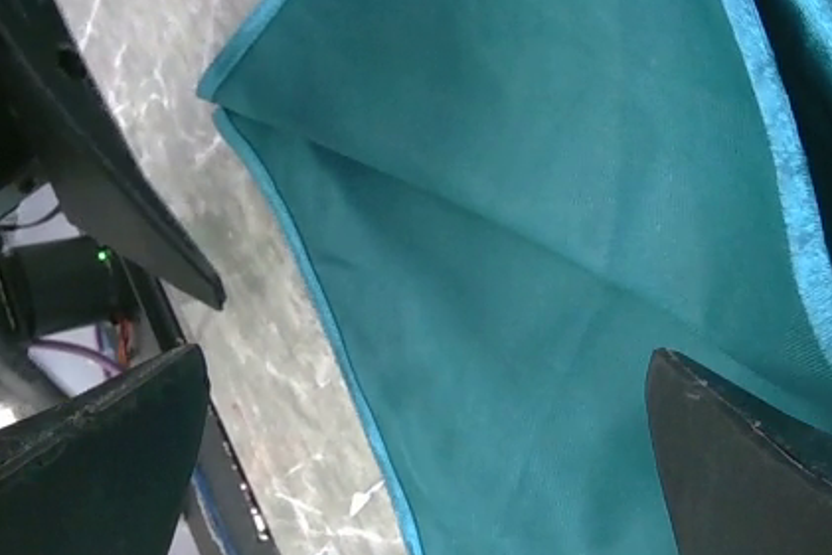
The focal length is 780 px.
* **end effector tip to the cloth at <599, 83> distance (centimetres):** 9.0
